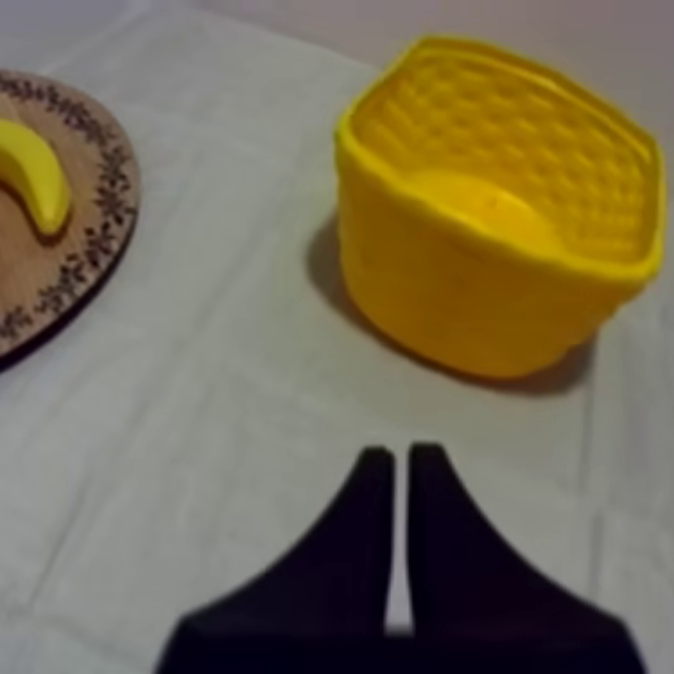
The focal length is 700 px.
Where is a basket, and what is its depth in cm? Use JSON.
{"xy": [502, 174], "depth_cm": 50.7}
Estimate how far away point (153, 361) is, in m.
0.33
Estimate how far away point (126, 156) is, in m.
0.40
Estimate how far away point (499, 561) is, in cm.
8.7
